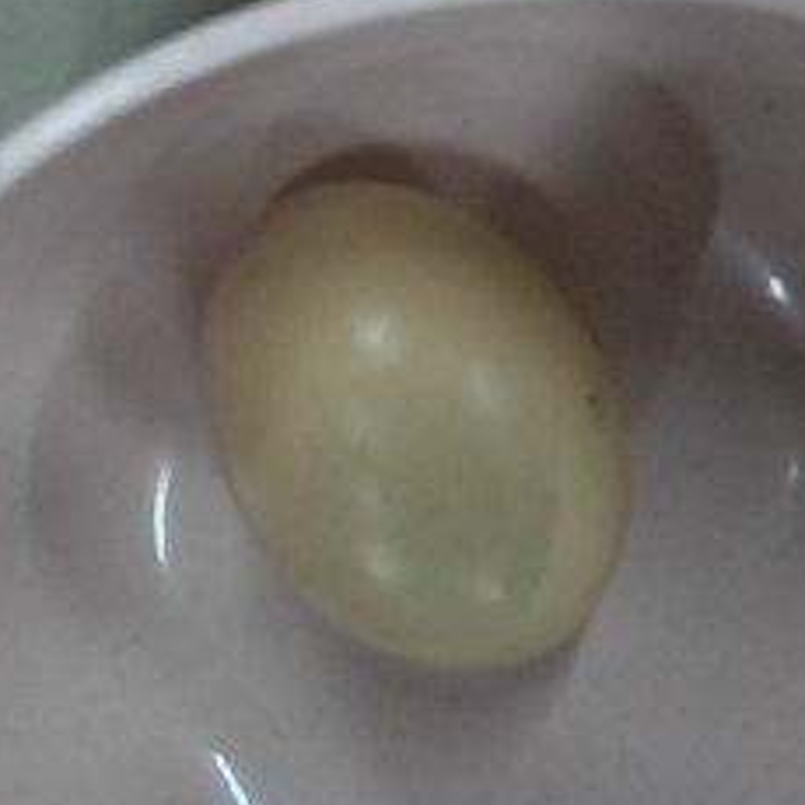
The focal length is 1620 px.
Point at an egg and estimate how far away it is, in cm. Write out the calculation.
Pixel: (414, 411)
Edges: (239, 249), (593, 603)
Span in the image = sqrt((593 - 239)^2 + (603 - 249)^2) = 501 px
Real span: about 5.4 cm
Depth = focal length * real span / span in the image = 1620 * 5.4 / 501 = 17.5 cm
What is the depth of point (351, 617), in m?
0.180
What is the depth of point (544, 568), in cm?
17.4
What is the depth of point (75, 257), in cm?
17.2
